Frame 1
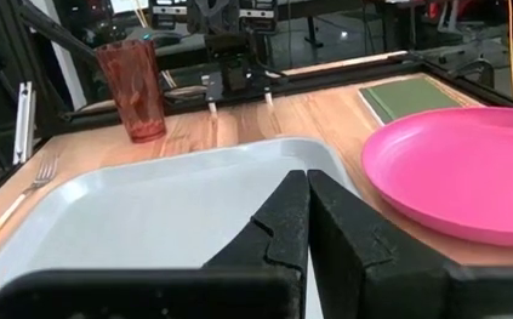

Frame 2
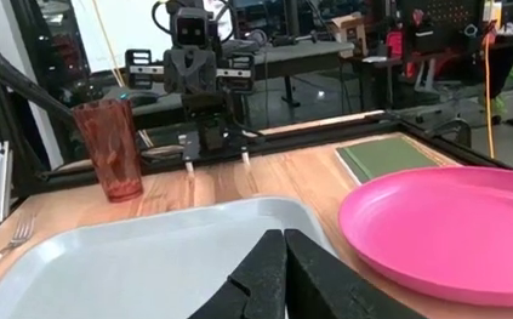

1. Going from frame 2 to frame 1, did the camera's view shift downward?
Yes.
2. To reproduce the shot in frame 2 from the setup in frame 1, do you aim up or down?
Up.
